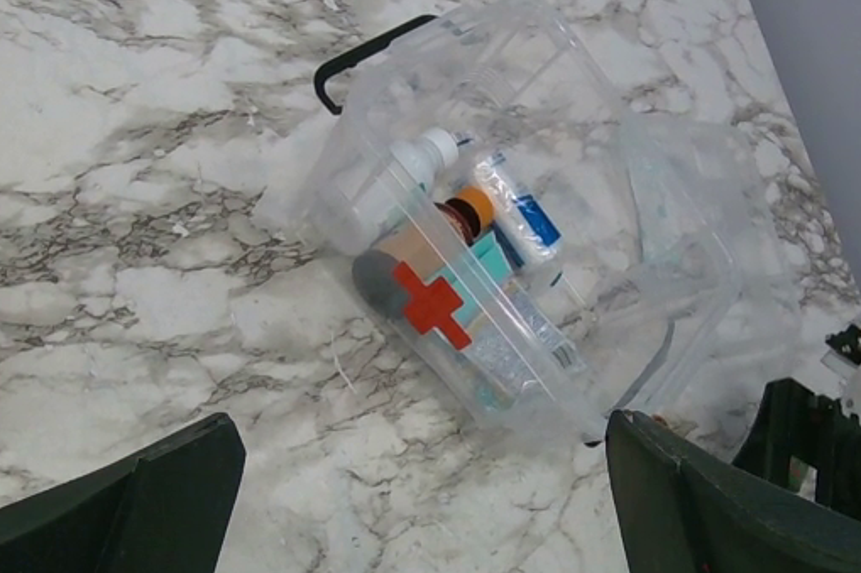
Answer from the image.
Horizontal direction the white bottle must be moved in the image to align with the gripper: right.
Horizontal side of the black handle where the fingertips appear: right
Vertical direction in the photo, the black handle to the white bottle: down.
